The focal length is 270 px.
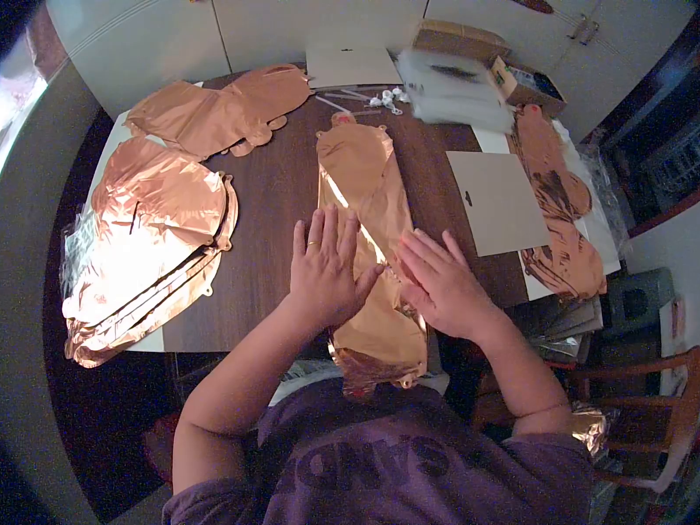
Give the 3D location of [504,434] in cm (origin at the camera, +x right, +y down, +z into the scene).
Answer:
(21.3, 24.8, 27.5)

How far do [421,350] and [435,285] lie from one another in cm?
9.3

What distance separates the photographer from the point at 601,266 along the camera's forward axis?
37.9cm

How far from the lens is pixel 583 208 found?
401 mm

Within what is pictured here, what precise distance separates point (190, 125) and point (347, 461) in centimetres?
62.6

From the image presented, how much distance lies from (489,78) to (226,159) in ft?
1.951

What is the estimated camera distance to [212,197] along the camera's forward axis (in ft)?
1.206

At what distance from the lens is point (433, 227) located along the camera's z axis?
0.371 m

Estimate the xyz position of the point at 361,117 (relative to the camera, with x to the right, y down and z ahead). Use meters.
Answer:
(0.017, -0.255, 0.426)

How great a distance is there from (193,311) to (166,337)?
6.3 cm

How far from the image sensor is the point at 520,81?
0.439 metres

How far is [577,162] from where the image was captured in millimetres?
434

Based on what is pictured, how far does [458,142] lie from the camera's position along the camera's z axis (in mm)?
420

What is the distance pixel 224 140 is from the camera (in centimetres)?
39.7

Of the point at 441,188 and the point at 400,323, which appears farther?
the point at 441,188

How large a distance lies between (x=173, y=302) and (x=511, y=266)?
0.512 m

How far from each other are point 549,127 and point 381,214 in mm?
487

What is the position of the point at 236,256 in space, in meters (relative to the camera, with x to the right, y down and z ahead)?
(-0.159, -0.008, 0.350)

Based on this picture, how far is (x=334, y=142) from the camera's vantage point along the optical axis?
400mm
